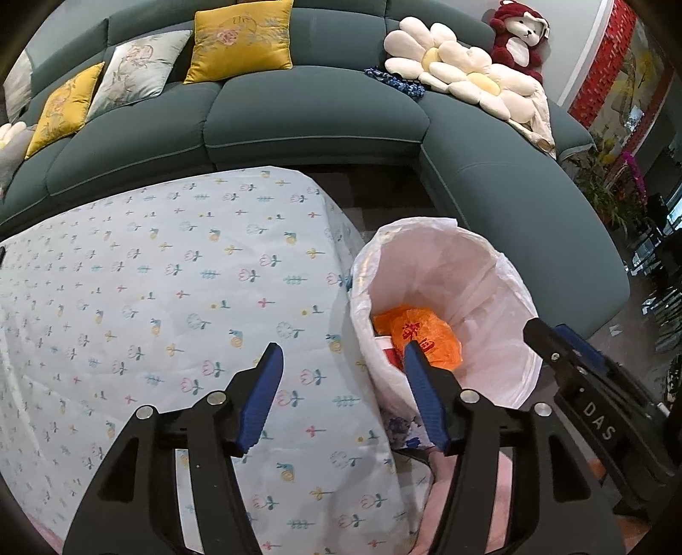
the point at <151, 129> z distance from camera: 53.6 cm
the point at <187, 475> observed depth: 16.2 cm
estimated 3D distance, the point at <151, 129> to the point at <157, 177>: 16.0 cm
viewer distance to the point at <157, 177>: 63.4 cm
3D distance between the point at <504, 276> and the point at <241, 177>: 41.2 cm
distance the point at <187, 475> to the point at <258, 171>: 41.2 cm
